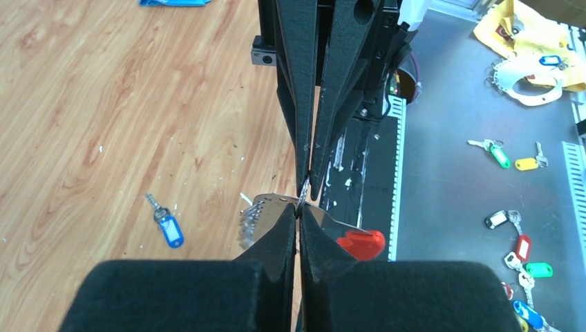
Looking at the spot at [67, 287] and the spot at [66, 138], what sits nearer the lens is the spot at [67, 287].
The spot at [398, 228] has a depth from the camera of 18.9 in.
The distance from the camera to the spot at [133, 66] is 20.6 in.
